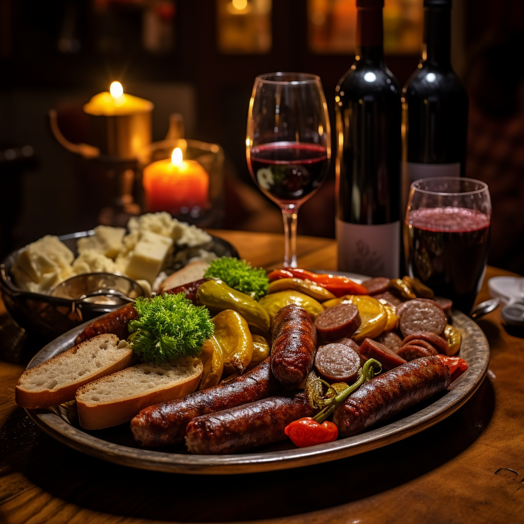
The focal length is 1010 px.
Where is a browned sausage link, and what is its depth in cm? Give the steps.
Pixel: (199, 405)
Edges: (133, 435), (272, 376)
Size in the image = √((272 − 133)² + (435 − 376)²) = 151 px
Actual size ≈ 12.3 cm
Depth = focal length × actual size ÷ size in the image = 1010 × 12.3 ÷ 151 = 82.3 cm
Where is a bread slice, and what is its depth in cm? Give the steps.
Pixel: (135, 391)
Edges: (78, 412), (202, 366)
Size in the image = √((202 − 78)² + (412 − 366)²) = 132 px
Actual size ≈ 11.2 cm
Depth = focal length × actual size ÷ size in the image = 1010 × 11.2 ÷ 132 = 85.7 cm
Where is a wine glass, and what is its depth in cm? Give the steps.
Pixel: (288, 144)
Edges: (286, 72), (289, 266)
Size in the image = √((289 − 286)² + (266 − 72)²) = 194 px
Actual size ≈ 22.3 cm
Depth = focal length × actual size ÷ size in the image = 1010 × 22.3 ÷ 194 = 116.1 cm
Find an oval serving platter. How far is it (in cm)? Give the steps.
Pixel: (274, 452)
Edges: (50, 436), (478, 386)
Size in the image = √((478 − 50)² + (436 − 386)²) = 431 px
Actual size ≈ 33.8 cm
Depth = focal length × actual size ÷ size in the image = 1010 × 33.8 ÷ 431 = 79.2 cm
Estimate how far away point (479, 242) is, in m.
1.073
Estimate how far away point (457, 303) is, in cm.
110.2
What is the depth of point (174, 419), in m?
0.803
